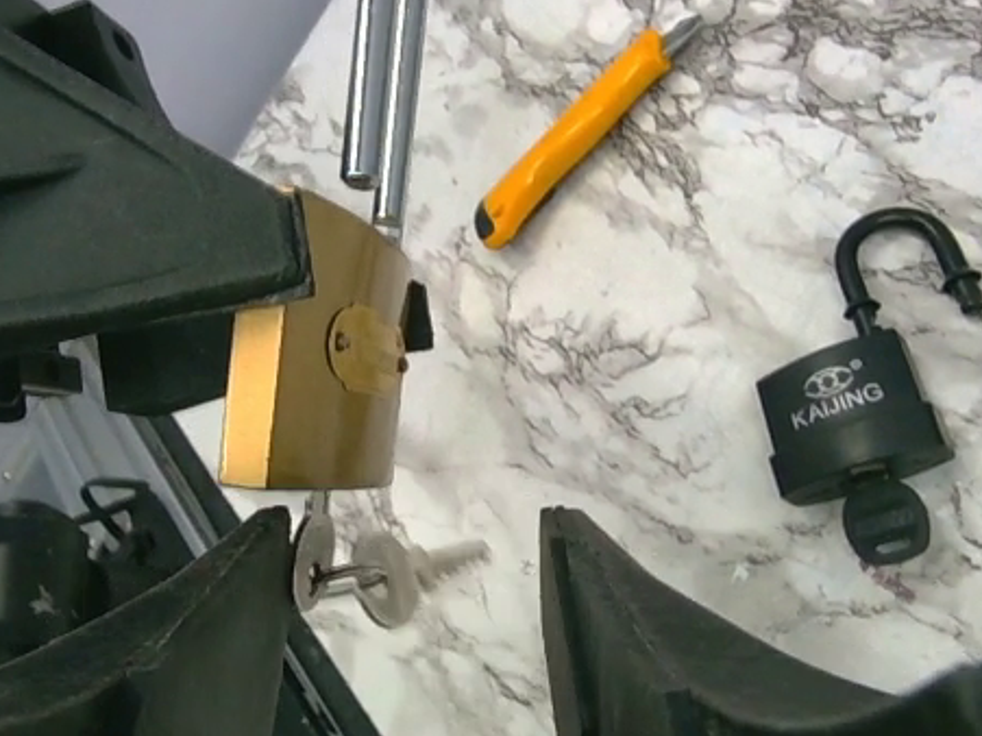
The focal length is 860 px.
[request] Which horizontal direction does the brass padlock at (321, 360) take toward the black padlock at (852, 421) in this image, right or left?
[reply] Right
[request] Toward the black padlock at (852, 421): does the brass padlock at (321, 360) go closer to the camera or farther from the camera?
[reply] Farther
